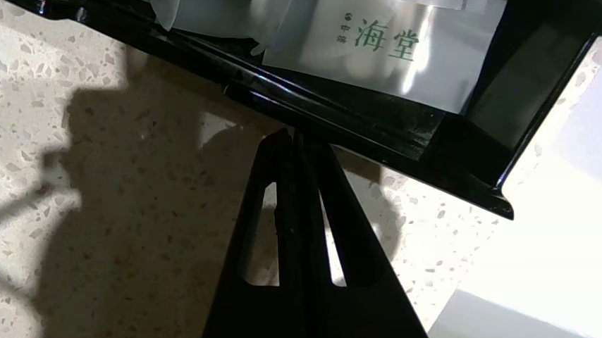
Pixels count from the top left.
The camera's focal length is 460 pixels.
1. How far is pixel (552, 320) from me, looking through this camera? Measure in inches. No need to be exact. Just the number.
15
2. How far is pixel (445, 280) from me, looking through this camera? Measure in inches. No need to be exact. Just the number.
8
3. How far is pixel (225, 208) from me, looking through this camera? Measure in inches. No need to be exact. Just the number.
7
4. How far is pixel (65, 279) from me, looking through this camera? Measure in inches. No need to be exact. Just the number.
7
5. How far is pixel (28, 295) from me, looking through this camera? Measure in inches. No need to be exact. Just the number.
7
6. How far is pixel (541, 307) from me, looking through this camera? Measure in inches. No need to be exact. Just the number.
15
